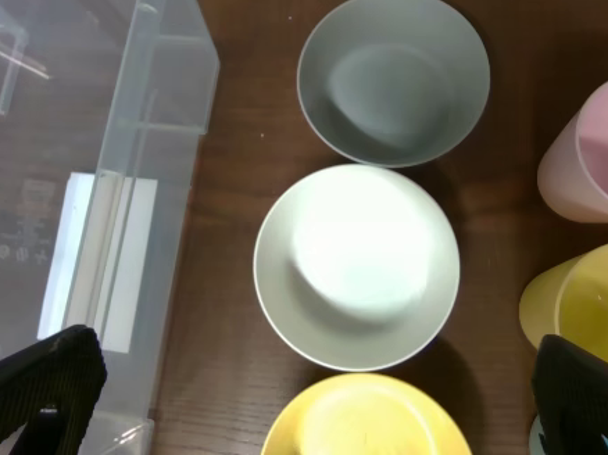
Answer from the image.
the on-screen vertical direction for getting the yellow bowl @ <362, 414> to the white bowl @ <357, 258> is up
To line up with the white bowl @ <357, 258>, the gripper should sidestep right.
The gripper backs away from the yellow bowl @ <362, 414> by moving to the left.
